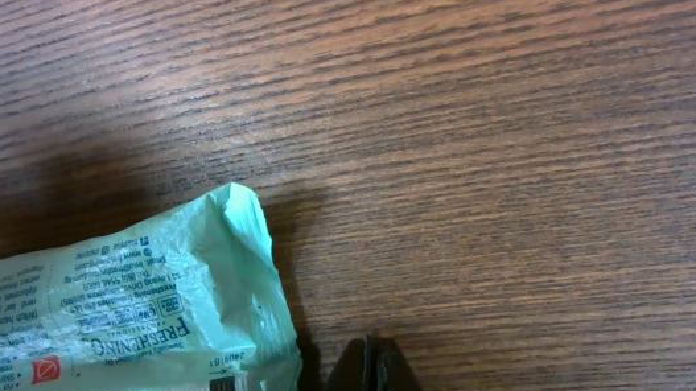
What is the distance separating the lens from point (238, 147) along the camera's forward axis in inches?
4.17

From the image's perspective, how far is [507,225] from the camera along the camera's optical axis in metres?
0.090

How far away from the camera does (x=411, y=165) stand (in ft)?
0.312

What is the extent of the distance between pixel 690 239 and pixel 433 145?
0.180 ft

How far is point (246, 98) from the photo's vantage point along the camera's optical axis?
0.345 feet

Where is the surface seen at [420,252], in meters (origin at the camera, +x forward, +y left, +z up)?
(0.095, -0.016, -0.013)

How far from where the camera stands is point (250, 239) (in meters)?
0.094

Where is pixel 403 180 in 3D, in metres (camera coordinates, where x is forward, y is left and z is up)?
(0.096, -0.013, 0.003)

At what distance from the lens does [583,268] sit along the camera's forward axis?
86 millimetres

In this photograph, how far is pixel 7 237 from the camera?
4.87 inches

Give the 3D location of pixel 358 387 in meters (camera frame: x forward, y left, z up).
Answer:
(0.069, -0.002, -0.031)

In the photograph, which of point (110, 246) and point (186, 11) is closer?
point (110, 246)

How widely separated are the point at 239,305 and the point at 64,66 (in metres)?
0.083

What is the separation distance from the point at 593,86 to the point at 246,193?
0.075 metres

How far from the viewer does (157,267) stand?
8.7 cm

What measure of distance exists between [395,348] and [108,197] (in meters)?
0.084

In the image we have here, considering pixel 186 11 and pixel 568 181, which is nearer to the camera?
pixel 568 181

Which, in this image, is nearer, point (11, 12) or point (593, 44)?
point (593, 44)

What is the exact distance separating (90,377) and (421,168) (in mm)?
81

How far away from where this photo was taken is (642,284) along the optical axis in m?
0.083

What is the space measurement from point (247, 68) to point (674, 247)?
0.333ft
